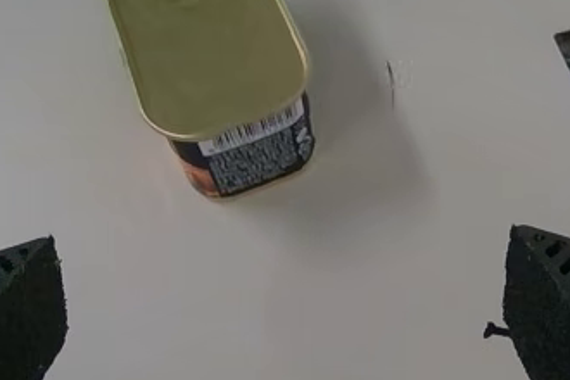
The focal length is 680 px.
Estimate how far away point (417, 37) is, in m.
0.279
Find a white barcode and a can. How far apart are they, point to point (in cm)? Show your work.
White barcode: at (235, 137), depth: about 22.1 cm
Can: at (216, 56), depth: about 22.3 cm
Difference across the image: about 2.8 cm
Depth difference = 22.3 - 22.1 = 0.2 cm
Total distance = sqrt(difference across the image^2 + depth difference^2) = sqrt(2.8^2 + 0.2^2) = 2.8 cm
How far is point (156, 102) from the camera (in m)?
0.218
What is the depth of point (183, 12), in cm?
23.1
